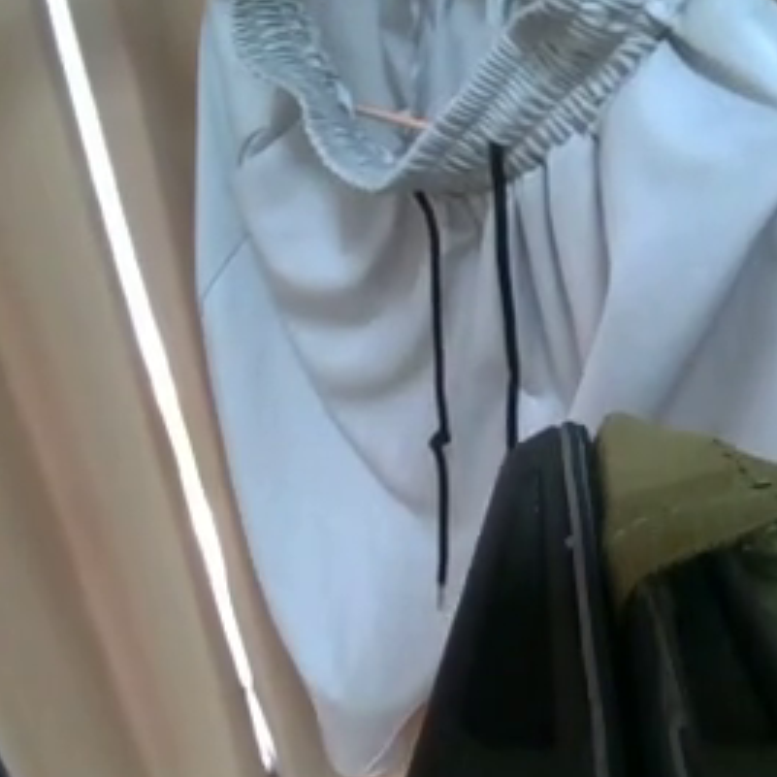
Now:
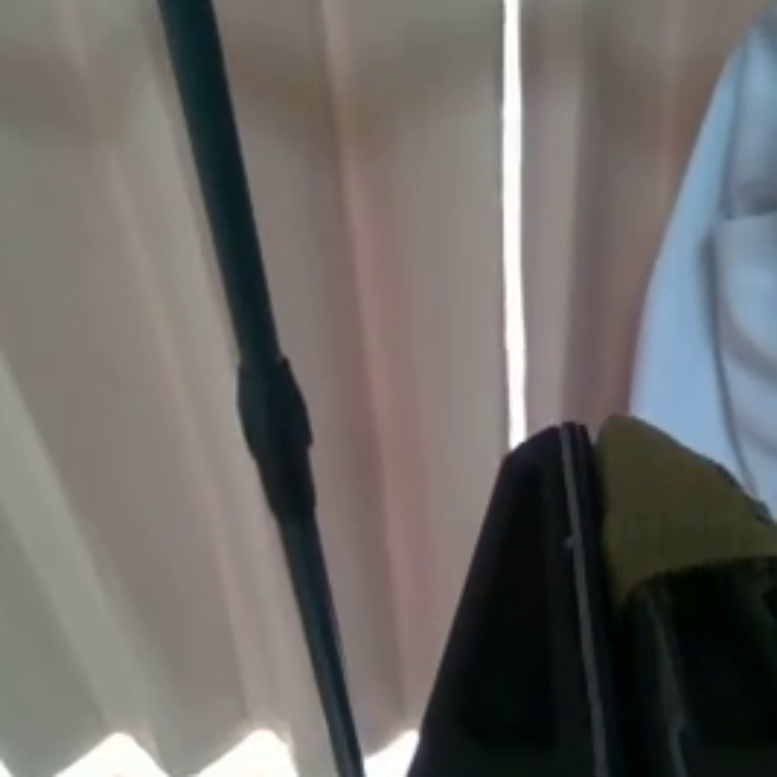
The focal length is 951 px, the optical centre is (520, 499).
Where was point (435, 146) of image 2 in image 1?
[26, 158]
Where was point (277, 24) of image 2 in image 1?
out of view
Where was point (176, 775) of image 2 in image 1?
out of view
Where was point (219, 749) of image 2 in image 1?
out of view
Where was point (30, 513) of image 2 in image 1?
out of view
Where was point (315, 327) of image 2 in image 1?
out of view
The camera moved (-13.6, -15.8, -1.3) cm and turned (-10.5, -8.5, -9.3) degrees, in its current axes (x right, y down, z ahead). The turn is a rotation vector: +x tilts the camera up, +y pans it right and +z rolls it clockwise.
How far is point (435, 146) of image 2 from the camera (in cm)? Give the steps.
Same point in image 1: (26, 158)
Lens distortion: small
Corrected for the turn = (26, 158) rotated by (10.5, 8.5, 9.3) degrees = (233, -95)
Shift in y = -95 - 146 = -241 px
Pixels from centre = -95 - 499 = -594 px
Depth = (focal length * move down - pixels from centre * move ahead) / shift = (951 * (-15.8) - (-594) * (-1.3)) / (-241) = (-15025.8 - 772.2) / (-241) = -15798 / (-241) = 65.6 cm
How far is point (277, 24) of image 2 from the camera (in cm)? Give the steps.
Same point in image 1: out of view, so can't triangulate
Estimated depth ~ 60.6 cm
